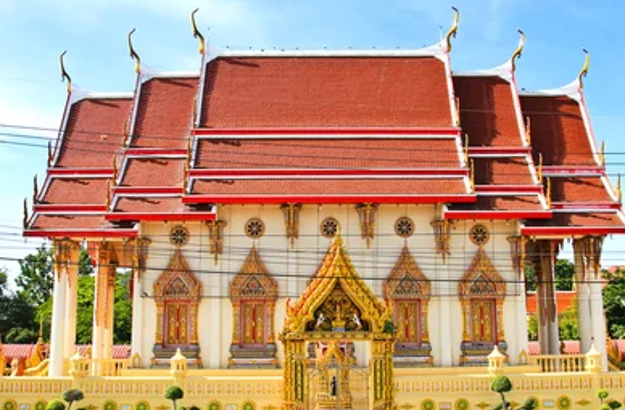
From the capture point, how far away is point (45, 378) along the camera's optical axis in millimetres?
19553

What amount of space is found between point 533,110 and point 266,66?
9362 mm

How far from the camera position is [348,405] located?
72.5 feet

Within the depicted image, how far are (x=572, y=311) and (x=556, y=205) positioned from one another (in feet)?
85.1

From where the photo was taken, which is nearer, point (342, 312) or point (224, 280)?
point (342, 312)

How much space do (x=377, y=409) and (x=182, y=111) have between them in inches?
557

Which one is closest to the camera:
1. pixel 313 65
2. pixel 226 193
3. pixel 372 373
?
pixel 372 373

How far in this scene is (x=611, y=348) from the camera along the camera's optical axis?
28.1 meters

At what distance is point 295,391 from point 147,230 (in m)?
9.05

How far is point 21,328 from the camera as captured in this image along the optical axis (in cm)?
6419

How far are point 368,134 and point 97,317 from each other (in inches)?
407

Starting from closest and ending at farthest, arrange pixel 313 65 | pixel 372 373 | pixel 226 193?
pixel 372 373, pixel 226 193, pixel 313 65

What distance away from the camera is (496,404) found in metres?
19.6

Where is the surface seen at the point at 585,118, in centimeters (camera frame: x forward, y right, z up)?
(2884, 921, 293)

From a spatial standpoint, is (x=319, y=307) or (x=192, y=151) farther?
(x=192, y=151)

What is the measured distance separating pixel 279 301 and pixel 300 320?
20.5 feet

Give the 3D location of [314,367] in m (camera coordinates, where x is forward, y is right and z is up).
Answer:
(23.53, 0.07, -4.49)

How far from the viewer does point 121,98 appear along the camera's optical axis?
30.5 metres

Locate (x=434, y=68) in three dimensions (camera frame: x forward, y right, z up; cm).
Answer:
(2967, 421, 474)

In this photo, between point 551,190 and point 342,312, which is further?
point 551,190

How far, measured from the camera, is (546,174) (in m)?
27.1

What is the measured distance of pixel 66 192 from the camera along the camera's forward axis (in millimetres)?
27150

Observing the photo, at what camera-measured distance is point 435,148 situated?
2718 centimetres
